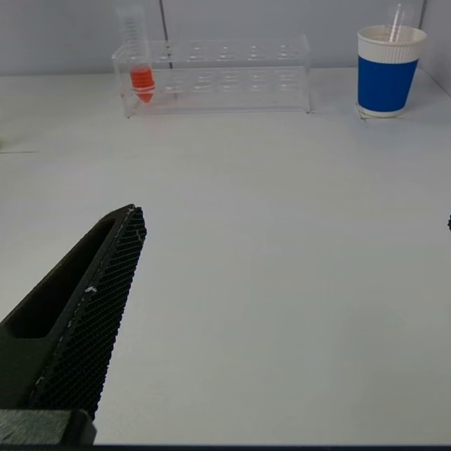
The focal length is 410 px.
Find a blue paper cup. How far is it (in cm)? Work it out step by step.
Pixel: (386, 58)
Edges: (391, 117), (392, 42)
Size in pixels = √((392 − 391)² + (117 − 42)²) = 75 px
Actual size ≈ 8.8 cm
Distance from the camera = focal length × actual size / size in pixels = 410 × 8.8 / 75 = 48.1 cm
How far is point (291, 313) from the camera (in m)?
0.271
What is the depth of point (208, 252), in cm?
32.0
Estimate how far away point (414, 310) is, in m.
0.271
